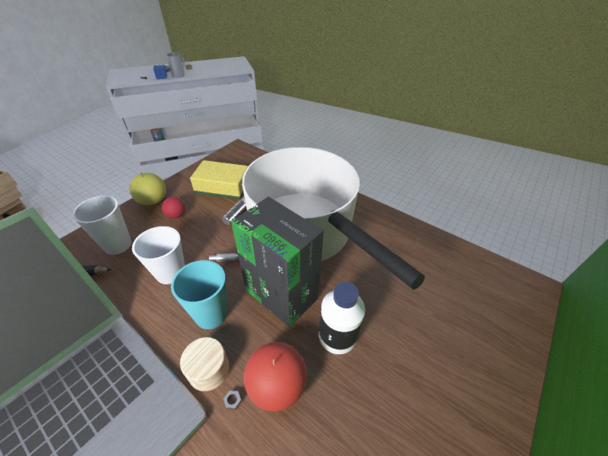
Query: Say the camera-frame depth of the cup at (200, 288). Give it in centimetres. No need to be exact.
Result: 47
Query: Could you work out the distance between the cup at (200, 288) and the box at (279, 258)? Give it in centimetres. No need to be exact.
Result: 17
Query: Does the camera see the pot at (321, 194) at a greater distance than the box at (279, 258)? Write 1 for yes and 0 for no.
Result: 1
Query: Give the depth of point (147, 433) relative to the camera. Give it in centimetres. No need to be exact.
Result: 36
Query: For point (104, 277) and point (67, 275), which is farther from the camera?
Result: point (104, 277)
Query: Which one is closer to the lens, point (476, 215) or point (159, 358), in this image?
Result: point (159, 358)
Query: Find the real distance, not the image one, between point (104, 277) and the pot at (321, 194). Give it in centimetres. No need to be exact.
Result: 43
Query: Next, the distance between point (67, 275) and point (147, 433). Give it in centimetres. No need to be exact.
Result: 23
